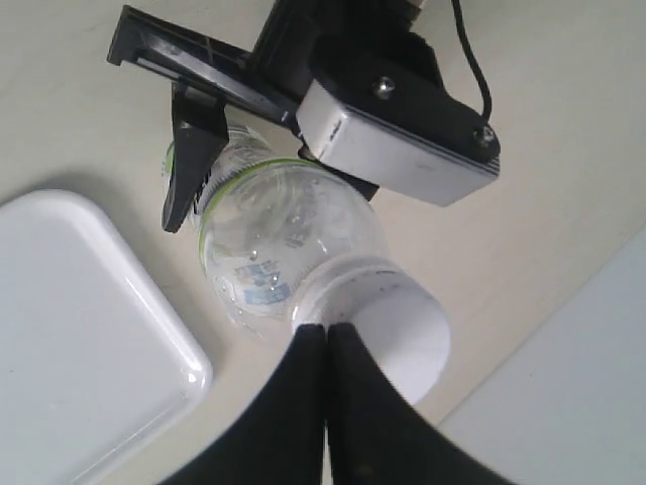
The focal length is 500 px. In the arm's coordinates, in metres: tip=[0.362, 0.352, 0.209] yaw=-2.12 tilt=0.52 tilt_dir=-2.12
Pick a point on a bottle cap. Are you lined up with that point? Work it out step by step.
Bottle cap: pixel (389, 323)
Where the gripper would land: (269, 299)
Offset right in the image ≈ 0.012 m
Offset up in the image ≈ 0.012 m, ignoring height (the point only appears below the landing spot because of the viewpoint)
Image right, in the arm's axes = (cos(yaw), sin(yaw)) = (cos(-2.12), sin(-2.12)) = (-0.522, -0.853)
Image up, in the arm's axes = (-sin(yaw), cos(yaw)) = (0.853, -0.522)
Move = offset right * image right + offset up * image up = 0.012 * (-0.522, -0.853) + 0.012 * (0.853, -0.522) = (0.004, -0.017) m
Goal = tip + move = (0.362, 0.352) + (0.004, -0.017) = (0.366, 0.335) m
Length of the move = sqrt(0.004^2 + (-0.017)^2) = 0.017 m
Lined up (within 0.02 m)? 0.017 < 0.02, so yes
